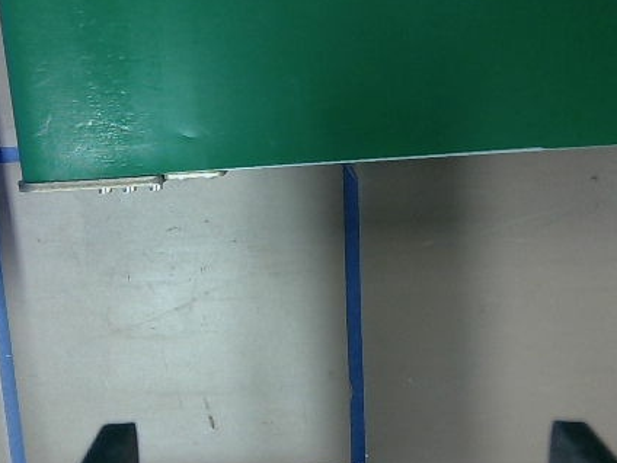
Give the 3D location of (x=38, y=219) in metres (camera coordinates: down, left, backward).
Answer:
(-0.008, 0.180, -0.452)

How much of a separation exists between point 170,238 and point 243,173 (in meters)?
0.066

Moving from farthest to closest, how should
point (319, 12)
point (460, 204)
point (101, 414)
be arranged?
point (101, 414)
point (460, 204)
point (319, 12)

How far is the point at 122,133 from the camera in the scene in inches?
14.66

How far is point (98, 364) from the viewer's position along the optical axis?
1.571 ft

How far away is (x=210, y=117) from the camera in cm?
37.1

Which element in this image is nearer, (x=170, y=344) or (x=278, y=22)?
(x=278, y=22)

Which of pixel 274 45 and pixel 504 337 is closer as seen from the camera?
pixel 274 45

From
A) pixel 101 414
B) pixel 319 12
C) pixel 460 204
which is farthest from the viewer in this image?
pixel 101 414

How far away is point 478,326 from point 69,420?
0.968ft

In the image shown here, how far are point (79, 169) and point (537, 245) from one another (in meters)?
0.299

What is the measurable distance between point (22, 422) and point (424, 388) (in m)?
0.285

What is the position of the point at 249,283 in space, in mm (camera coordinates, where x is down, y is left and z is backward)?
(35, 40, -466)

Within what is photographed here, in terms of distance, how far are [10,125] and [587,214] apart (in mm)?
384

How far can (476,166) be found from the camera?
0.447 m

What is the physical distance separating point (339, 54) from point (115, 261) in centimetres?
21.0

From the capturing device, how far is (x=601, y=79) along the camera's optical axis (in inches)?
14.56

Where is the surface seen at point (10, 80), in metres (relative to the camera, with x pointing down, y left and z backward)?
(-0.082, 0.162, -0.366)

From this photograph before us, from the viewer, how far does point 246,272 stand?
46.4 cm

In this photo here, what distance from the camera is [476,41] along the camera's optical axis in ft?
1.198

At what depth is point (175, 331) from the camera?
0.473m

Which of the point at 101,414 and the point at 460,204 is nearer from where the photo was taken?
the point at 460,204

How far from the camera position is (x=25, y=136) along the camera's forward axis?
1.221ft
